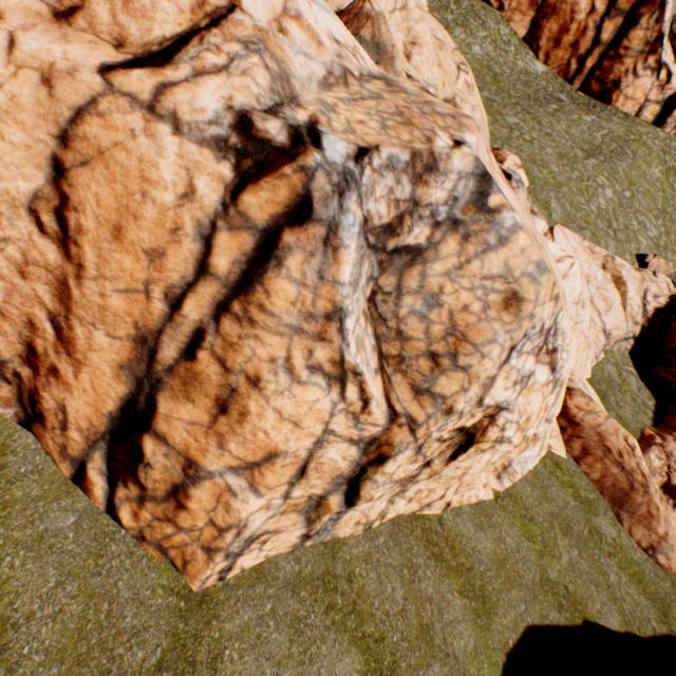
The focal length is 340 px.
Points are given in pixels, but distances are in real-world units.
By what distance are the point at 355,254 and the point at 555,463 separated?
1203 centimetres

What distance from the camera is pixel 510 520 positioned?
33.7ft

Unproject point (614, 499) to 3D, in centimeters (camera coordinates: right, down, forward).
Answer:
(995, 580, 1217)

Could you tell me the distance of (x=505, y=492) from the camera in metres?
10.8

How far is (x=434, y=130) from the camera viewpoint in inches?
236

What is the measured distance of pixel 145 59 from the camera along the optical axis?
5359 mm

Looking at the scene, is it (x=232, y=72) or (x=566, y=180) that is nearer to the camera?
(x=232, y=72)

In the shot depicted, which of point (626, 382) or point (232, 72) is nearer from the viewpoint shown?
point (232, 72)

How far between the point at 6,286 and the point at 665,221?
39.6 meters

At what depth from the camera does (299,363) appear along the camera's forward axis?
5.48 m

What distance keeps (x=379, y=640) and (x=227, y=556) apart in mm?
3891

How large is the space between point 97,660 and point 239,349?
5.89m

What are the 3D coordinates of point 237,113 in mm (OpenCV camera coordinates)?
(-1497, -3331, 5016)

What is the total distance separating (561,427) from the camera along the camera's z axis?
13242 mm

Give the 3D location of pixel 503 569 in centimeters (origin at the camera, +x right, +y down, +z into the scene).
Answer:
(453, 635, 926)

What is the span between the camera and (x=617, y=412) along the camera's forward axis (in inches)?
627

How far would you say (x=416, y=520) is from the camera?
362 inches

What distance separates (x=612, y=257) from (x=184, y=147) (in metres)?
22.4

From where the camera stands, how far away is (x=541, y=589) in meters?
9.42

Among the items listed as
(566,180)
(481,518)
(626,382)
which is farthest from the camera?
(566,180)

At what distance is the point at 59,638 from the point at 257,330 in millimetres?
6296

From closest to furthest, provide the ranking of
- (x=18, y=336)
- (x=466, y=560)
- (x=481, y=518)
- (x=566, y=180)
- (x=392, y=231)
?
1. (x=392, y=231)
2. (x=18, y=336)
3. (x=466, y=560)
4. (x=481, y=518)
5. (x=566, y=180)

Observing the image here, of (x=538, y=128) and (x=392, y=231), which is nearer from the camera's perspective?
(x=392, y=231)
